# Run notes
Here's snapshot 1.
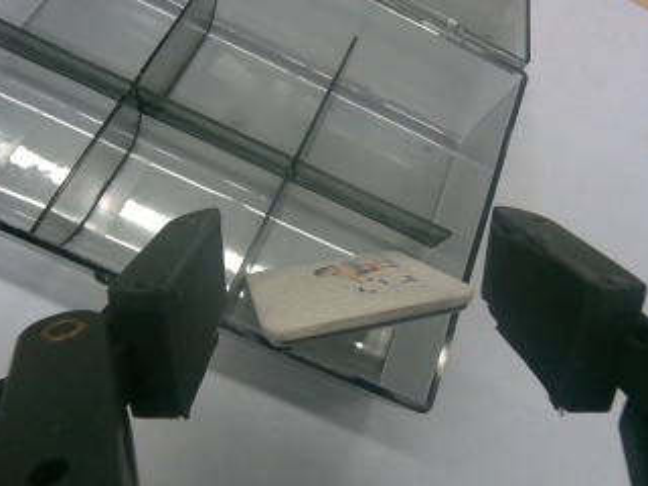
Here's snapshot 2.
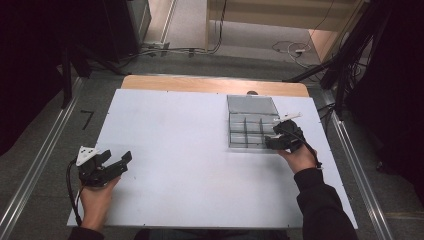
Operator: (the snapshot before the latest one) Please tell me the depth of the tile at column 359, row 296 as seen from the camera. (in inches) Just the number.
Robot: 4.2
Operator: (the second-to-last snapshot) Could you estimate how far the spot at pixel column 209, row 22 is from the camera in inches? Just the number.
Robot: 7.0
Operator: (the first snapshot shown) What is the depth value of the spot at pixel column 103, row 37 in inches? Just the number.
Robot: 6.8
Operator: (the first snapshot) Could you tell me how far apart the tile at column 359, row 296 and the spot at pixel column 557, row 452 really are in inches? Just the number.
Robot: 4.8
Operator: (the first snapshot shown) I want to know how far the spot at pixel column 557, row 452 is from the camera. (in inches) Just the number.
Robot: 6.6
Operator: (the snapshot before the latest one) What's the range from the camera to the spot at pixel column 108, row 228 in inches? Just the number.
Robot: 6.0
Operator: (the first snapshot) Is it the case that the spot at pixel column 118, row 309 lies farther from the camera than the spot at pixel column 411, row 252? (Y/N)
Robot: N
